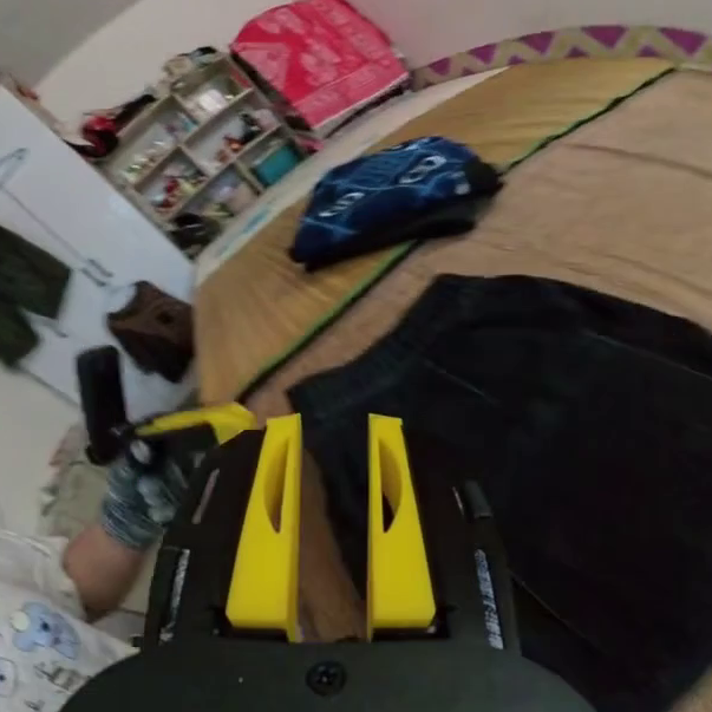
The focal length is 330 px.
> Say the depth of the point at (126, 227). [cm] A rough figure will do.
around 187 cm
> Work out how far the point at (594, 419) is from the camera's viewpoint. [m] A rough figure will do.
around 0.18 m
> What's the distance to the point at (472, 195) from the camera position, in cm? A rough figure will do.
around 45 cm
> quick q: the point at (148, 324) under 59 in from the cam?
no
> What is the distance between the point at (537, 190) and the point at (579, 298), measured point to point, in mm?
around 243 mm
